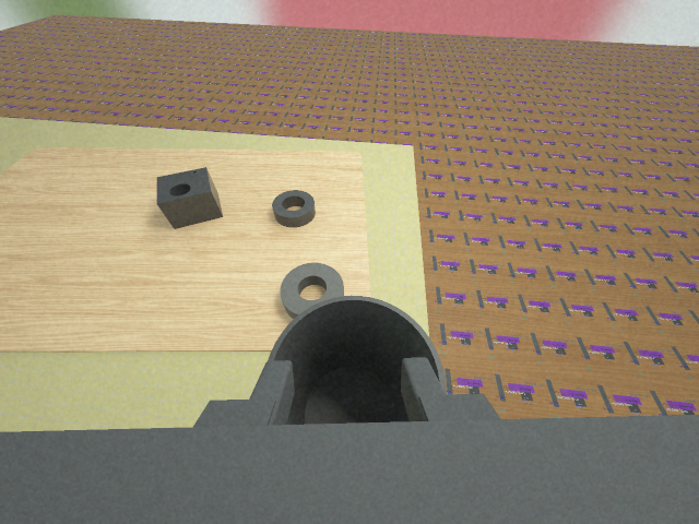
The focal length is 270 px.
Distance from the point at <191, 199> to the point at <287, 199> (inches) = 4.9
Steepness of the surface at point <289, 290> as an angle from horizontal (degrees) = 0
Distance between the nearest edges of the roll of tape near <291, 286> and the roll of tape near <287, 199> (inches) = 3.2
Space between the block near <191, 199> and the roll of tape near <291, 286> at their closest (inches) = 6.2
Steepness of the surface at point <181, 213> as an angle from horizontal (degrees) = 90
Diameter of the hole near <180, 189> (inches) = 1.0
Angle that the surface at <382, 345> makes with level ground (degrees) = 88
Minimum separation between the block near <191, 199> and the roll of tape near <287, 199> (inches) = 2.9
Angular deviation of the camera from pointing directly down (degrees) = 38
